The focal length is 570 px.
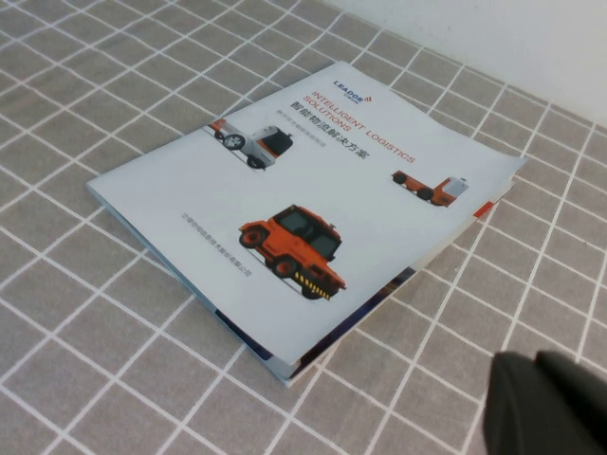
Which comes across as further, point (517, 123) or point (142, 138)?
point (517, 123)

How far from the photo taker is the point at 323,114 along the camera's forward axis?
522 mm

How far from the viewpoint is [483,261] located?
1.470ft

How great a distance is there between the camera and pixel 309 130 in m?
0.504

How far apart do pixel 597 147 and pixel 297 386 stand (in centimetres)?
41.1

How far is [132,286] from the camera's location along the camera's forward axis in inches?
14.95

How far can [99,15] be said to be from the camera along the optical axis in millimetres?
571

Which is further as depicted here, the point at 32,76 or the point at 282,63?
the point at 282,63

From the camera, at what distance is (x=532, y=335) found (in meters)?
0.409

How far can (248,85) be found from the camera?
1.777 ft

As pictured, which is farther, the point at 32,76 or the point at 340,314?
the point at 32,76

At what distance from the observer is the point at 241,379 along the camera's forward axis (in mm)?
350

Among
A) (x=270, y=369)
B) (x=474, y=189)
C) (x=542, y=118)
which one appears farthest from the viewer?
(x=542, y=118)

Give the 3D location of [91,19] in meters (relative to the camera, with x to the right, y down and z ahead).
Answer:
(-0.204, -0.214, 0.564)

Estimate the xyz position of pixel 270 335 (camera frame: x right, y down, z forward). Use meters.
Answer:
(-0.020, 0.060, 0.361)

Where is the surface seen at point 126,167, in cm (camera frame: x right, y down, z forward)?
(-13.4, -5.5, 44.2)

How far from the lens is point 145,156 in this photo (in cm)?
45.3

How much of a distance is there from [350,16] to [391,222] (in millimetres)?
316

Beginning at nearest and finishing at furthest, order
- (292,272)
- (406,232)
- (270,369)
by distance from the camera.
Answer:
(270,369) → (292,272) → (406,232)

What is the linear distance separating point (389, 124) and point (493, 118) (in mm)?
121

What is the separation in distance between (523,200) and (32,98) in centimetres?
42.3

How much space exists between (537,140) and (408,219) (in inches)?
7.96

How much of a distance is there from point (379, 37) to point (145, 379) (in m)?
0.460
